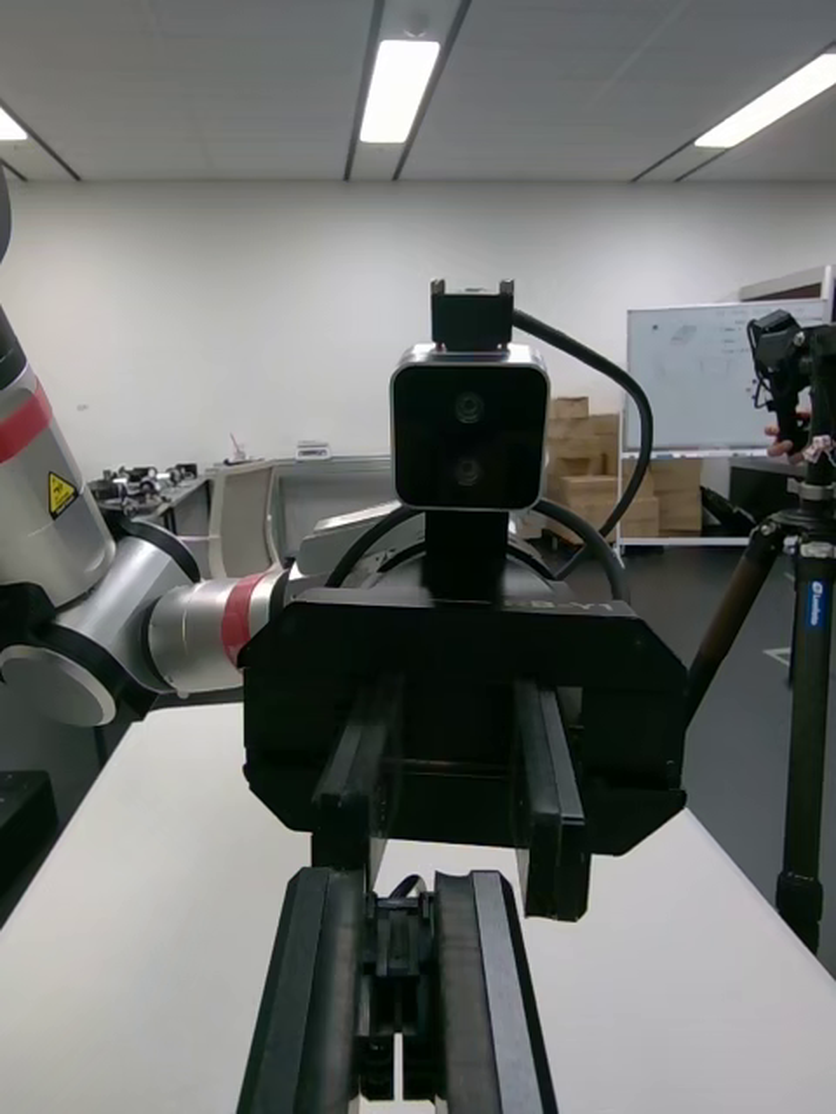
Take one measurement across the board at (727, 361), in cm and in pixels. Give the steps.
Actual size ≈ 90.6 cm
Opposite edges: (725, 303), (731, 447)
Apparent size = √((731 - 725)² + (447 - 303)²) = 144 px
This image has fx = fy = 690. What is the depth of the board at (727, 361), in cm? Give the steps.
Distance = focal length · actual size / apparent size = 690 · 90.6 / 144 = 434.1 cm
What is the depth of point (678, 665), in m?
0.171
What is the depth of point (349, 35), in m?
3.045
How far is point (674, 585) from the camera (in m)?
4.314
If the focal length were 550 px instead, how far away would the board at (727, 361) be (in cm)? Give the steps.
Distance = focal length · actual size / apparent size = 550 · 90.6 / 144 = 346.0 cm
